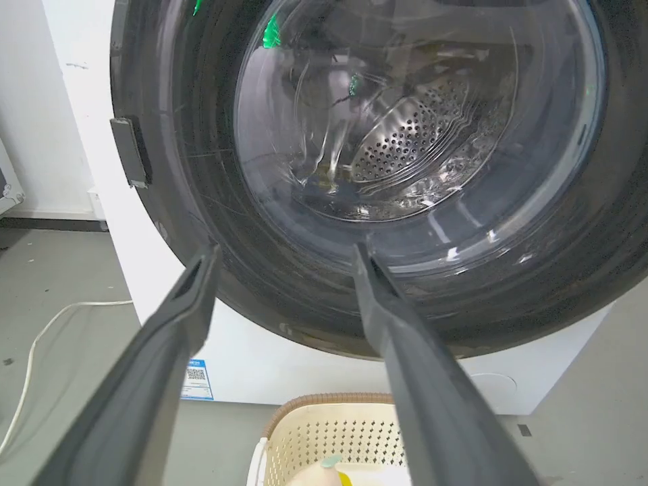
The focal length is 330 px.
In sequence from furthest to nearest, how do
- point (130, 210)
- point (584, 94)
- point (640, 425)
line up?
point (640, 425) > point (130, 210) > point (584, 94)

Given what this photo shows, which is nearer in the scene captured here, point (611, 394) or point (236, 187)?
point (236, 187)

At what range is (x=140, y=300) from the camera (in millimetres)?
409

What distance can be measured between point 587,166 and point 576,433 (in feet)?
1.689

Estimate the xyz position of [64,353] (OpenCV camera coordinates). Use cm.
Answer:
(-54.0, 23.2, 63.2)

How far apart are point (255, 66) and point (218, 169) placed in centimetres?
9.7

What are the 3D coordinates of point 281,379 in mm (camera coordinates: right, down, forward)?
(-65, 208, 499)

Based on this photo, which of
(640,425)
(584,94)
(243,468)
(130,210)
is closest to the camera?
(584,94)

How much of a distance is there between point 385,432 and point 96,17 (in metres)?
0.568

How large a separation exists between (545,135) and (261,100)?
270 mm

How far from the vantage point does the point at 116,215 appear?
1.108ft

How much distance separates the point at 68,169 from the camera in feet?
2.869

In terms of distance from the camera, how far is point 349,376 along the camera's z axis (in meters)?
0.494

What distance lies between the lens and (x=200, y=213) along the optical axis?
307 millimetres

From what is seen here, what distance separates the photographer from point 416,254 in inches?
15.31

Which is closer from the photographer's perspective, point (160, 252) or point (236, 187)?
point (236, 187)

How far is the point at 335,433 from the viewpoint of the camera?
0.463m

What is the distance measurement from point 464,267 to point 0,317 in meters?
0.987

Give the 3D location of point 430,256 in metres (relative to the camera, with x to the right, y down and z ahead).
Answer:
(0.119, 0.016, 0.384)

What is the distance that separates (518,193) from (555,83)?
0.106 metres

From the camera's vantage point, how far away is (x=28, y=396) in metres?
0.548

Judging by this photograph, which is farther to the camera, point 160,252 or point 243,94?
point 160,252

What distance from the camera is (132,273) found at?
0.383 m
